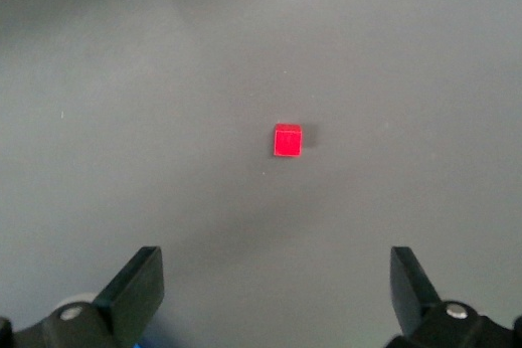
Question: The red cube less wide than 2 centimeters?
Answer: No.

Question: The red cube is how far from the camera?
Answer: 52.7 centimeters.

